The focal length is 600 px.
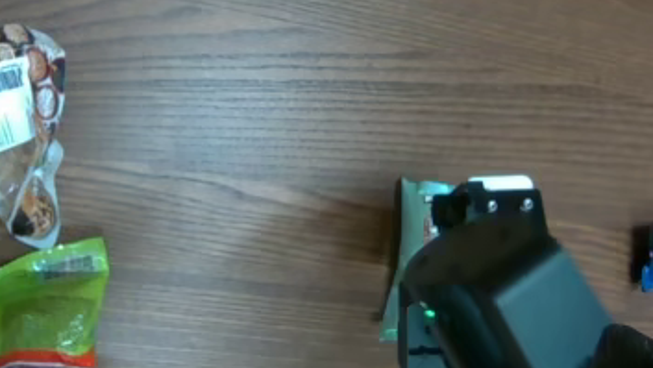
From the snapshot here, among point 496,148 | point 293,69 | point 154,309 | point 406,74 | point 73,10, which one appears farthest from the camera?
point 496,148

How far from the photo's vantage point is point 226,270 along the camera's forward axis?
43.8 centimetres

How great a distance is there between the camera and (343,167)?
0.467 meters

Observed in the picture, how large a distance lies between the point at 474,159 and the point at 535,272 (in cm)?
29.0

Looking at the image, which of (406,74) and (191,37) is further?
(406,74)

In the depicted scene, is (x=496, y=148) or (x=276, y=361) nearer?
(x=276, y=361)

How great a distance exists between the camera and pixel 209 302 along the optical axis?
0.435m

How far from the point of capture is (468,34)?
0.502 m

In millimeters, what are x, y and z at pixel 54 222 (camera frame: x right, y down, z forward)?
(-180, 26, 383)

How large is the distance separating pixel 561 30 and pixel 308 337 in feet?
1.109

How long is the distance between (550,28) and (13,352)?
0.483 meters

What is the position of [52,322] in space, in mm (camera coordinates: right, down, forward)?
(-174, 88, 371)

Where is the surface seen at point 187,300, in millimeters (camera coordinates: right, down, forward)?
(-100, 83, 429)

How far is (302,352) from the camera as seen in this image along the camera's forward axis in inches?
18.19

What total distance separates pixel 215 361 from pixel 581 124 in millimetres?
368

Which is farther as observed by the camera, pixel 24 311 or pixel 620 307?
pixel 620 307

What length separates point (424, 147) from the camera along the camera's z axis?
1.611 feet

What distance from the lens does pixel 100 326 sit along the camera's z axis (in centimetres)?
40.8

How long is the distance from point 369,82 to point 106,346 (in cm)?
27.5

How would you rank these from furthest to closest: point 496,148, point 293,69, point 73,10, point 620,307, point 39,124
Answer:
1. point 620,307
2. point 496,148
3. point 293,69
4. point 73,10
5. point 39,124

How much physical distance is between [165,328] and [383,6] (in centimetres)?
29.5

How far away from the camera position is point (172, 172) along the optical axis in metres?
0.421

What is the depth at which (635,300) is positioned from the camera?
0.571m
